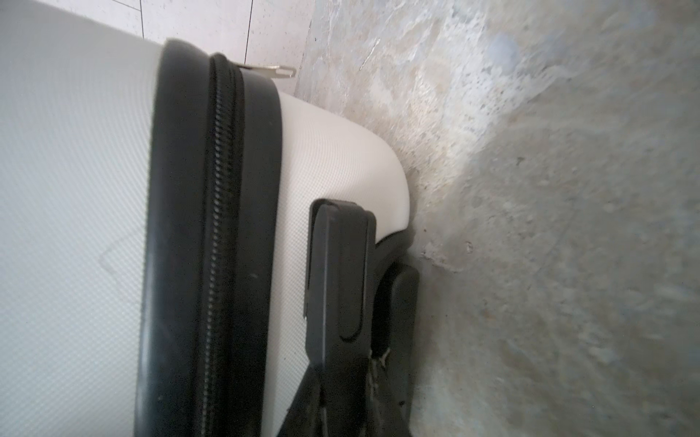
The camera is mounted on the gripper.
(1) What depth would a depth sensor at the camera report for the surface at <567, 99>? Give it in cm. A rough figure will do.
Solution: Around 9 centimeters
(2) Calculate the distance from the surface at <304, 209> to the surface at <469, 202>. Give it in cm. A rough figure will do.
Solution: Around 8 centimeters
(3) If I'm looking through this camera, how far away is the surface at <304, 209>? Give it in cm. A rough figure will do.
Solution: Around 9 centimeters
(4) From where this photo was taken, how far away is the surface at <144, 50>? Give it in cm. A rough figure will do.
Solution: Around 7 centimeters
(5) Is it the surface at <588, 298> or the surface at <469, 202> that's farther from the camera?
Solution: The surface at <469, 202>
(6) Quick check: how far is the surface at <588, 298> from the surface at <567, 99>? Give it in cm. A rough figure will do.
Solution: Around 6 centimeters
